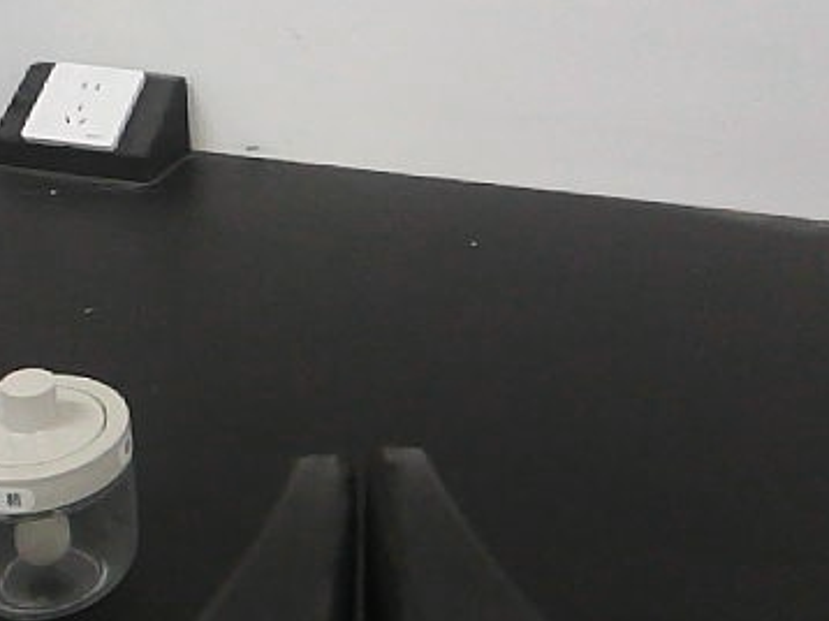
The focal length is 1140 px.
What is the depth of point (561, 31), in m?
0.89
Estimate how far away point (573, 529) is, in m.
0.55
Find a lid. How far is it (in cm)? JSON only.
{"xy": [35, 439], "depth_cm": 46.7}
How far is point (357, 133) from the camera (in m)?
0.97
